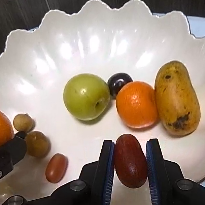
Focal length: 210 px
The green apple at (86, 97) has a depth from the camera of 8 inches.
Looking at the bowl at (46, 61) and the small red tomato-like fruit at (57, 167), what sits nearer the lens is the small red tomato-like fruit.
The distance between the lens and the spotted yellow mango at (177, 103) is 7 inches.
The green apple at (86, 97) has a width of 2 inches.
